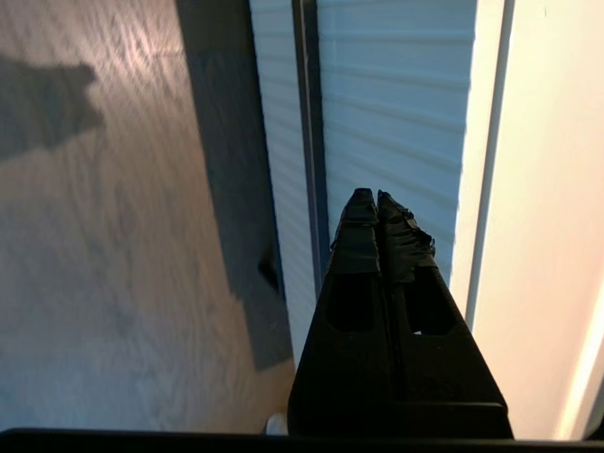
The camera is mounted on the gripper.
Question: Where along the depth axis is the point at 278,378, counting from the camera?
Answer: Estimated at 0.789 meters.

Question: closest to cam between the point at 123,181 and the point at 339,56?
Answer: The point at 339,56 is in front.

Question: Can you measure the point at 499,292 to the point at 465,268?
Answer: roughly 0.043 meters

